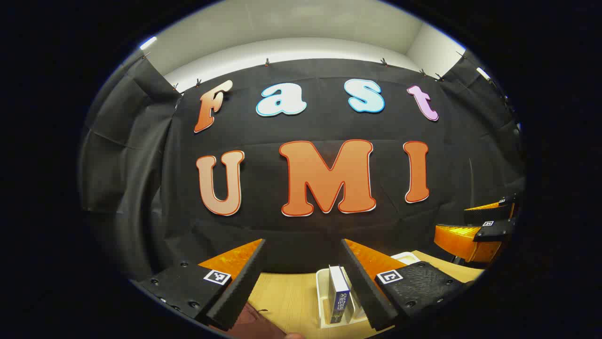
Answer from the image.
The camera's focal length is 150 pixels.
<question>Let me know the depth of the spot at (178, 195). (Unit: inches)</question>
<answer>24.2</answer>
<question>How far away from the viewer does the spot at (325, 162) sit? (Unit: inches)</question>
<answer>22.1</answer>
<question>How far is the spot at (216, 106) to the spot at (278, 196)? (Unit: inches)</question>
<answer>24.2</answer>
